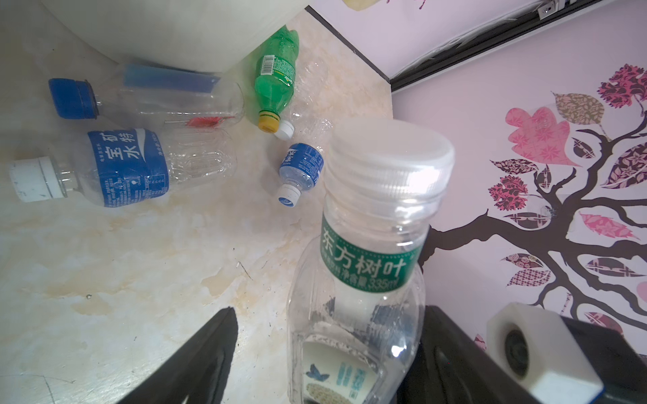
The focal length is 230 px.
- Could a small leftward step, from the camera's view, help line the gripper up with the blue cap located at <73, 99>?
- Yes
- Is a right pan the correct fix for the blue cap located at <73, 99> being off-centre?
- No
